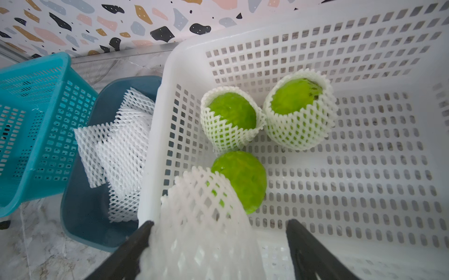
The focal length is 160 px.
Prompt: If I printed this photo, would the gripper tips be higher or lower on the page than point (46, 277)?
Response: In the photo, the gripper tips appear higher than point (46, 277).

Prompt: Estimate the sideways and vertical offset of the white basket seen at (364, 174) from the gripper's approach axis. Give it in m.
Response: Go 0.174 m right and 0.035 m down.

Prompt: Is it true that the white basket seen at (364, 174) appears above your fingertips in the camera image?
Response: Yes.

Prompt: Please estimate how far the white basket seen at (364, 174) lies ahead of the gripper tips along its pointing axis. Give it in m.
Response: Something like 0.093 m.

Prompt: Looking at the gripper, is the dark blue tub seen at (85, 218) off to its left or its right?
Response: left

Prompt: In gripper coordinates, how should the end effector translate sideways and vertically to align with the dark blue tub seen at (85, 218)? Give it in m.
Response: Shift 0.221 m left and 0.132 m down.

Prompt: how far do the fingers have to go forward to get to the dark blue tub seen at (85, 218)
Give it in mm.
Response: The dark blue tub seen at (85, 218): 109 mm.

